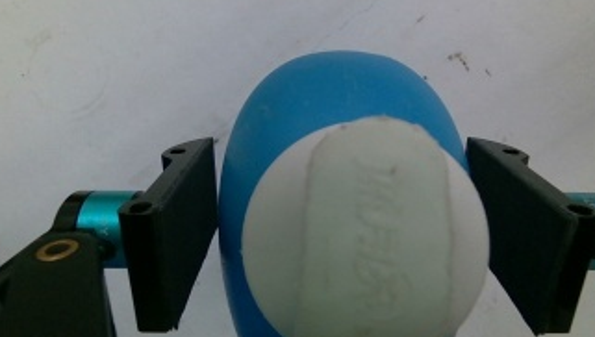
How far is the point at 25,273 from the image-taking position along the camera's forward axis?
64 millimetres

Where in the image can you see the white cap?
(366, 241)

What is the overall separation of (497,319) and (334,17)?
0.673 ft

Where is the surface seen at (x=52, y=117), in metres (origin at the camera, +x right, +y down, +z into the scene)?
(-0.150, -0.031, 0.247)

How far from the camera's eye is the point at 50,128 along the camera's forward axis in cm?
24.7

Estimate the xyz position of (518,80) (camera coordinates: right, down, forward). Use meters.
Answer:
(0.133, -0.053, 0.237)

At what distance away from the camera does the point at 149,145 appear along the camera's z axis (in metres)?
0.245

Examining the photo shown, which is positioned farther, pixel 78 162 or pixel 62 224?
pixel 78 162

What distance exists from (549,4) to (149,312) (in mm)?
272

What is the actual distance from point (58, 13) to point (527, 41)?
0.943ft

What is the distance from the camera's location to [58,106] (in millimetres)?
247

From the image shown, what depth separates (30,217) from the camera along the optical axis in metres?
0.247

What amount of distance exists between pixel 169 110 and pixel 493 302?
0.740ft

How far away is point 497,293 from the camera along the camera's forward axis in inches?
9.34

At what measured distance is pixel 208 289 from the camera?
243 mm

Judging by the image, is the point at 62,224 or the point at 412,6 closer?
the point at 62,224

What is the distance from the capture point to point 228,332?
0.242 metres
